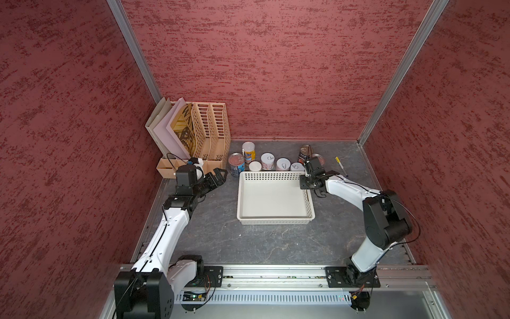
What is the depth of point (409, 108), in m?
0.88
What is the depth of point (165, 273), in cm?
43.2
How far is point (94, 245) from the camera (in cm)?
64.9
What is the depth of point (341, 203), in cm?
96.6
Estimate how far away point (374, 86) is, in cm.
98.4
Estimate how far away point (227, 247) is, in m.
0.83
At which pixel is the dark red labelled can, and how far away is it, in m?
(305, 150), 1.048 m
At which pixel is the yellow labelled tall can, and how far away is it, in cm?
(248, 147), 101.1 cm
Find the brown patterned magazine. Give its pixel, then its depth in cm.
(182, 126), 99.0 cm
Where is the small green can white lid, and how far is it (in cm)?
(296, 166), 103.0 cm
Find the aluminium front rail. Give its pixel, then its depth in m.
(247, 277), 0.769 m
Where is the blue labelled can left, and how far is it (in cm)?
(236, 161), 99.0 cm
